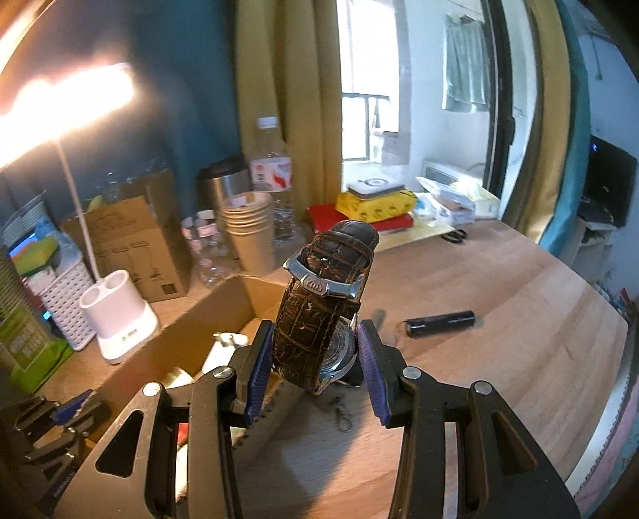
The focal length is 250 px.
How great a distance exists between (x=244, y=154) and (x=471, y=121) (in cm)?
206.1

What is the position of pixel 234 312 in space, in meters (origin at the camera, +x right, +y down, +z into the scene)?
(-0.092, 0.059, 0.265)

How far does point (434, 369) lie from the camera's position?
214 mm

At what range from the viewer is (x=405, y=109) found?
1822 millimetres

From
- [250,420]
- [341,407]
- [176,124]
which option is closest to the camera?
[250,420]

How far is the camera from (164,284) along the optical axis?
31.5cm

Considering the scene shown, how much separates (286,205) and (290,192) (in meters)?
0.023

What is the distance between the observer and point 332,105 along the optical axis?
36.3cm

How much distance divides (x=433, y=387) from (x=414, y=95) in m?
2.427

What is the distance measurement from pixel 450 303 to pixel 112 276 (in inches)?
18.37

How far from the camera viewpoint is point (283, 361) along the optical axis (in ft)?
0.344

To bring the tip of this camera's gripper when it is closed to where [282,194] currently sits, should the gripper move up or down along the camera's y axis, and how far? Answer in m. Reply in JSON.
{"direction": "up", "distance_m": 0.144}

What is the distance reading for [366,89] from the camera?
1760 mm

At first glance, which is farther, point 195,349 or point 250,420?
point 195,349

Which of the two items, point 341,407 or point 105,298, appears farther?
point 105,298

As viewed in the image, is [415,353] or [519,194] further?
[519,194]

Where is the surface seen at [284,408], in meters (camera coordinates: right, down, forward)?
(-0.025, 0.119, 0.172)

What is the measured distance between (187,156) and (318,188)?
252 millimetres

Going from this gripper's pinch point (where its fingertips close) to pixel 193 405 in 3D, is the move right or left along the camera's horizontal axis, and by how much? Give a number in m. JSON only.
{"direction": "left", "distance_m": 0.038}

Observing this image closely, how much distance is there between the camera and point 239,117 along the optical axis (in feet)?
1.092

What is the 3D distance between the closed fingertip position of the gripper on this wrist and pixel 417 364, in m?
0.157

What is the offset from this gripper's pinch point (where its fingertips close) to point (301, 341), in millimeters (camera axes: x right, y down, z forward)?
(-7, -2, -29)

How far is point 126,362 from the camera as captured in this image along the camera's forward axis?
0.509 feet

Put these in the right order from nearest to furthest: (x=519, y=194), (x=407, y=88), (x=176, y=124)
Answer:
(x=176, y=124)
(x=519, y=194)
(x=407, y=88)

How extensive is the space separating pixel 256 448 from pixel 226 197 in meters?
0.332

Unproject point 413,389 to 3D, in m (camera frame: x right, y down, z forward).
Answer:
(0.032, 0.042, 0.068)

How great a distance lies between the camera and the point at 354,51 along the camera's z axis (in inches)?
60.55
